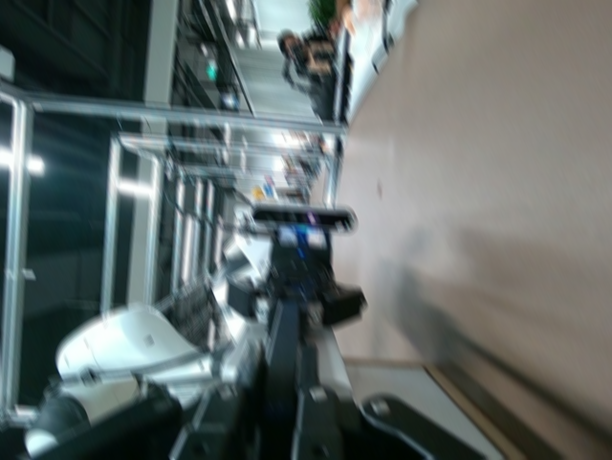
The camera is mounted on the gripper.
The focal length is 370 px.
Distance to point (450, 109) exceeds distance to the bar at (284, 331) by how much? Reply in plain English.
The difference in camera distance, point (450, 109) minus the bar at (284, 331), is 227 mm.

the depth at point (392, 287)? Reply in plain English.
The camera is separated from point (392, 287) by 566 mm.

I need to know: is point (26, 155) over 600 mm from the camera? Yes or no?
Yes

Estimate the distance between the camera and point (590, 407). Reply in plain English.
From where the picture was taken, point (590, 407) is about 187 mm away.

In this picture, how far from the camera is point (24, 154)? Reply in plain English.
The photo places point (24, 154) at a depth of 1275 mm.

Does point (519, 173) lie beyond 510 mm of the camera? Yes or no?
No

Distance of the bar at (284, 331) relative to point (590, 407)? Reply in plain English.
Measured in 3D, the distance from point (590, 407) to the bar at (284, 331) is 161 mm.

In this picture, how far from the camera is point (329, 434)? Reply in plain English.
From the viewpoint of this photo, point (329, 434) is 94 mm away.

